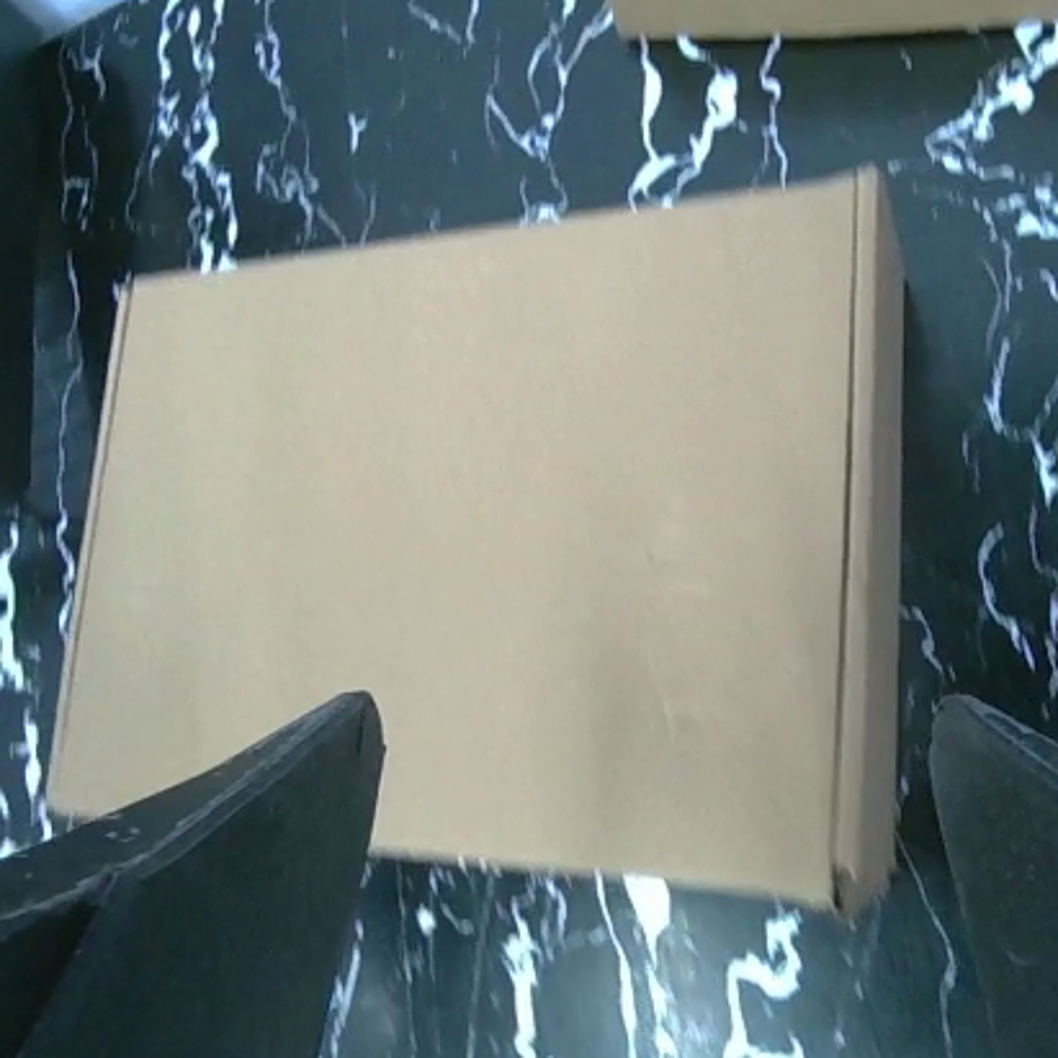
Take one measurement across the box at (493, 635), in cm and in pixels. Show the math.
Real size ≈ 17.7 cm
Endpoints: (466, 858), (543, 227)
Size in pixels = √((543 − 466)² + (858 − 227)²) = 636 px
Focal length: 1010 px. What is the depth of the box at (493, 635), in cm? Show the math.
Depth = focal length × real size ÷ size in pixels = 1010 × 17.7 ÷ 636 = 28.1 cm
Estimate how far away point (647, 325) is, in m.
0.27
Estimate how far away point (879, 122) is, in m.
0.33
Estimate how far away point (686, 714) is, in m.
0.25
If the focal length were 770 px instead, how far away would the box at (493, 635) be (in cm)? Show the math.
Depth = focal length × real size ÷ size in pixels = 770 × 17.7 ÷ 636 = 21.4 cm
